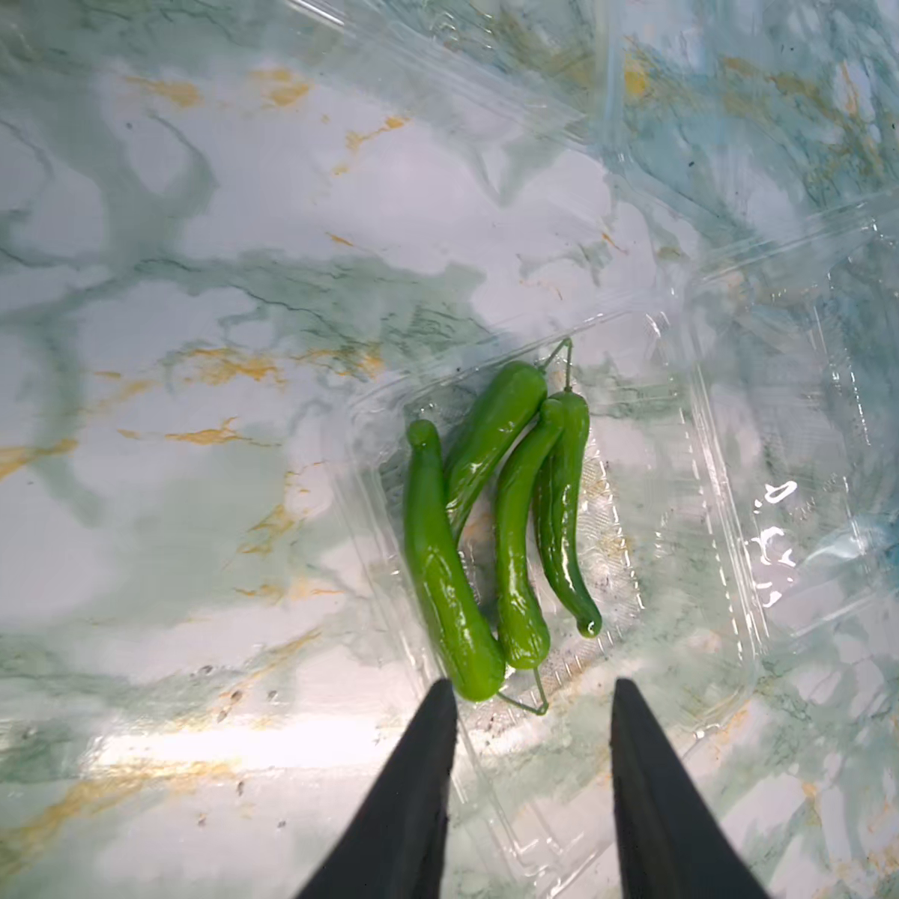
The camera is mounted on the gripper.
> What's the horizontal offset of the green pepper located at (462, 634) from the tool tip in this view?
22 millimeters left, roughly.
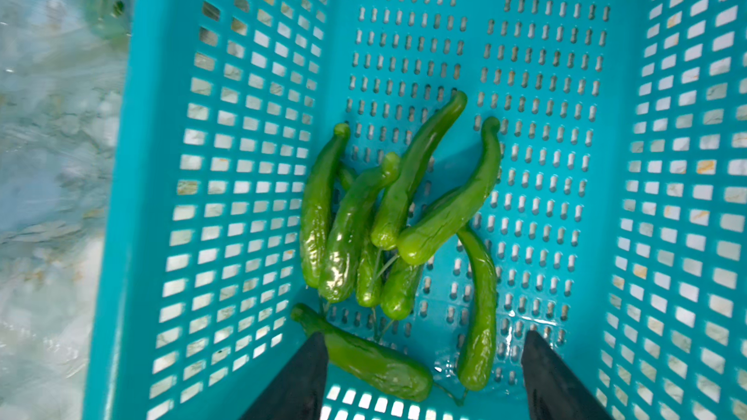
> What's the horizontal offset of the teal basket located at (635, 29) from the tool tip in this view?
137 millimeters right, roughly.
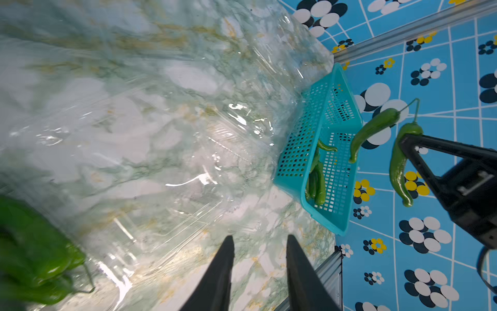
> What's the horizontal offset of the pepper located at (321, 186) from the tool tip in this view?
163 millimeters right, roughly.
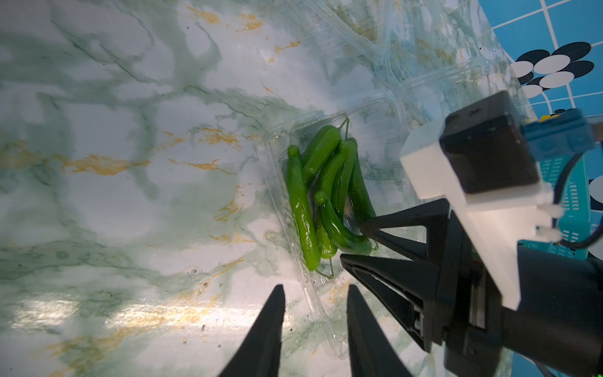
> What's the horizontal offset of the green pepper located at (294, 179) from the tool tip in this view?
14 millimeters left, roughly.
